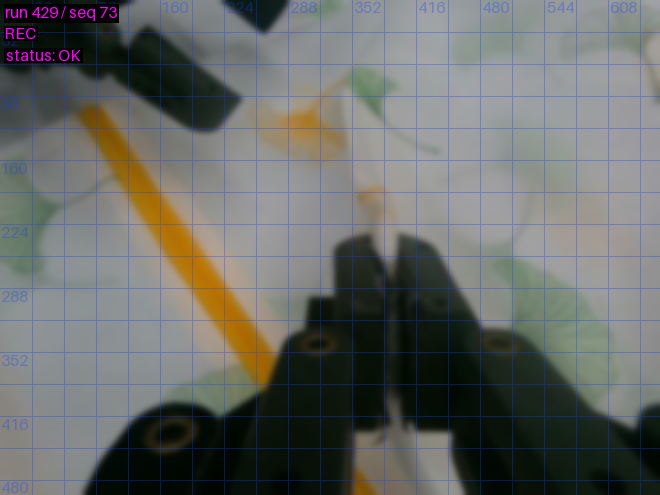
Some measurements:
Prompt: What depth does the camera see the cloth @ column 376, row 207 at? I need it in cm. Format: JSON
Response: {"value_cm": 12}

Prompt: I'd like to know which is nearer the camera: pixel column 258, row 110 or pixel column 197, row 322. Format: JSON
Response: {"value": "pixel column 197, row 322"}

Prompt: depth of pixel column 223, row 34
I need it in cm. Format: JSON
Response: {"value_cm": 26}

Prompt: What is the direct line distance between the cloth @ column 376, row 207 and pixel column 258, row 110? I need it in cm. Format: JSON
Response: {"value_cm": 12}

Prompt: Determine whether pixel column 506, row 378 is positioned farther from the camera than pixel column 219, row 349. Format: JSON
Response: {"value": false}

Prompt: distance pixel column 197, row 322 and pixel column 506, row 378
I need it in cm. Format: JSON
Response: {"value_cm": 13}

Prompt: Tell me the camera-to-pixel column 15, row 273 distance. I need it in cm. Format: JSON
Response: {"value_cm": 18}

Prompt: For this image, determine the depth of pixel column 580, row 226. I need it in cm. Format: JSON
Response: {"value_cm": 17}

